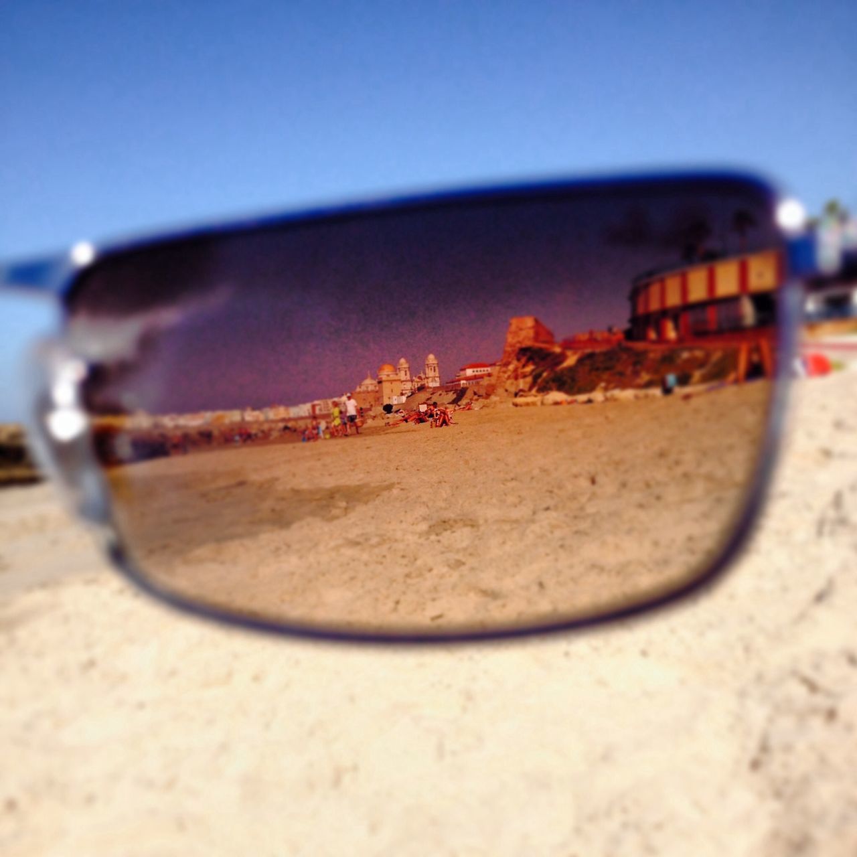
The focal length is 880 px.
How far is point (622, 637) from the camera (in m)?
0.088
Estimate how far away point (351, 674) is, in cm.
8.7
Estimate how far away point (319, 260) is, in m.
0.074
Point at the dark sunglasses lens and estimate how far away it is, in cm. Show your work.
Location: (449, 412)
Edge pixels: (94, 442), (773, 365)
Span in pixels = √((773 − 94)² + (442 − 365)²) = 683 px
True span ≈ 5.8 cm
Depth = focal length × true span / span in pixels = 880 × 5.8 / 683 = 7.5 cm
